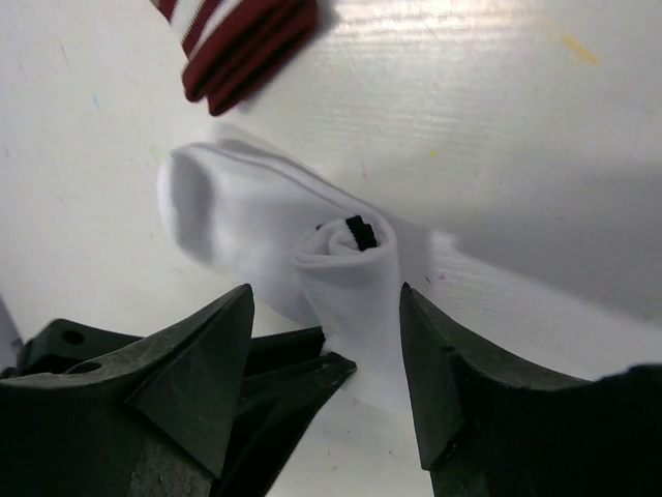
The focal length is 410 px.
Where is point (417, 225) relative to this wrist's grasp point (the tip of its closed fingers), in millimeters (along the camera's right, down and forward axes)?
(38, -27, 22)

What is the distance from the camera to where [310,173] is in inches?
7.48

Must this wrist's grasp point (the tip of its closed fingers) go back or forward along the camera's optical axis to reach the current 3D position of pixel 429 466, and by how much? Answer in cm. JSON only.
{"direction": "back", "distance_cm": 5.1}

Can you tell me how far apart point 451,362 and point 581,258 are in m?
0.088

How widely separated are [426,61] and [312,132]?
0.191ft

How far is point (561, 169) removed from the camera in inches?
5.25

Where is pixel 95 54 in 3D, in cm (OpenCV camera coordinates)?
(-14.5, -11.4, 23.9)

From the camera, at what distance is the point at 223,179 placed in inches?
8.66

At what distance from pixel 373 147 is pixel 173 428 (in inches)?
4.92

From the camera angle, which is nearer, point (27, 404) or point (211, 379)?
point (27, 404)

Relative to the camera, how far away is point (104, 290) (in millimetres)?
370

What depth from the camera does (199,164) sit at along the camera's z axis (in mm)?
217

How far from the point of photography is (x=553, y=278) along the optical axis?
0.489ft

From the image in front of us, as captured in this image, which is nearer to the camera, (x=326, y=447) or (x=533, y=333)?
(x=533, y=333)

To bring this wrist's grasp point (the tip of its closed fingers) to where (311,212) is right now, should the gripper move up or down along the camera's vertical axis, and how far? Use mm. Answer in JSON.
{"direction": "up", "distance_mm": 35}

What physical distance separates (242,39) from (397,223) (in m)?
0.097

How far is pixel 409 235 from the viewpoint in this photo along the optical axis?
0.175 meters

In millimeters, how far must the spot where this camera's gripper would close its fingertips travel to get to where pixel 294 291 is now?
82

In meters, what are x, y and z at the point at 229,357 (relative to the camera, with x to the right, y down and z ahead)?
(-0.032, 0.032, 0.118)

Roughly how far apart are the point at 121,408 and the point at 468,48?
13.8 centimetres

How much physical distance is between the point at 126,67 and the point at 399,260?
189 mm

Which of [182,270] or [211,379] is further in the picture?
[182,270]

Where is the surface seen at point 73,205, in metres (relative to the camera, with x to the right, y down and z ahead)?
(-0.220, -0.034, 0.334)

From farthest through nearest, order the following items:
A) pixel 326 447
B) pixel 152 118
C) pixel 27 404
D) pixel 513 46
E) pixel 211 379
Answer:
pixel 326 447 → pixel 152 118 → pixel 513 46 → pixel 211 379 → pixel 27 404

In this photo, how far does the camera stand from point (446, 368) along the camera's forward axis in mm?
83

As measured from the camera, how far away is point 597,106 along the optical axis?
12.1 centimetres

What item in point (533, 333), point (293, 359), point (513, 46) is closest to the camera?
point (513, 46)
